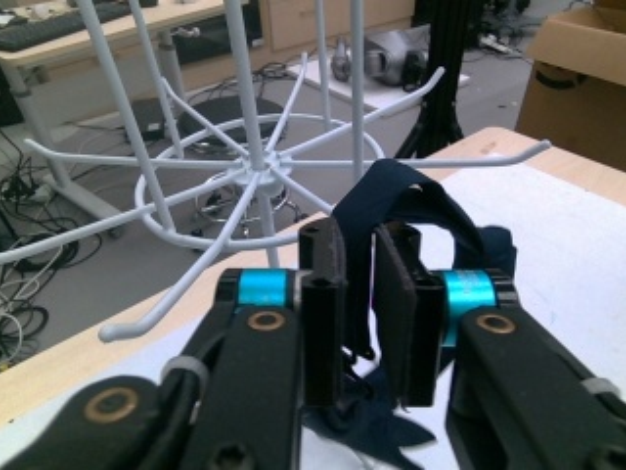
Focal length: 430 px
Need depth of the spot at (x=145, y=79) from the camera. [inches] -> The depth is 67.0 inches.
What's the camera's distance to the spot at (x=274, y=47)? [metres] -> I'd say 2.779 metres.
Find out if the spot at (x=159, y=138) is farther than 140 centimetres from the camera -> Yes
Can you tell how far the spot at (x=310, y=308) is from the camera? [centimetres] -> It's roughly 7.8 centimetres from the lens.
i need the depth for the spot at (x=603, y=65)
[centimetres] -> Close to 137.6 centimetres.
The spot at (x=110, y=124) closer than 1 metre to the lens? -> No
